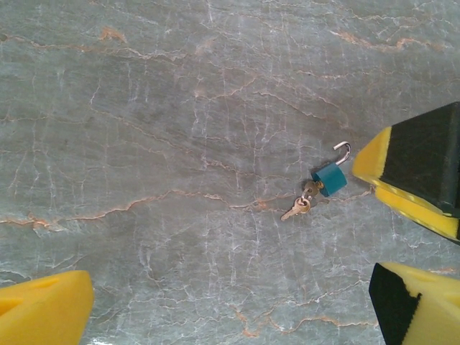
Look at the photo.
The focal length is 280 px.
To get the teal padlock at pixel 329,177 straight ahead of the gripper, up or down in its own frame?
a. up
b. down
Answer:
b.
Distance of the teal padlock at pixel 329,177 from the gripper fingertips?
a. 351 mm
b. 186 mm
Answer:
b.
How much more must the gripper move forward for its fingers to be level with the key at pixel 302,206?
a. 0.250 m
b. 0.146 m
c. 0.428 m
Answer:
b.
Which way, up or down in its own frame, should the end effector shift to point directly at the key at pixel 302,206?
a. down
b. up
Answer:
a.
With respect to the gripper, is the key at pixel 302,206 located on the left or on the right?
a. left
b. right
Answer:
b.
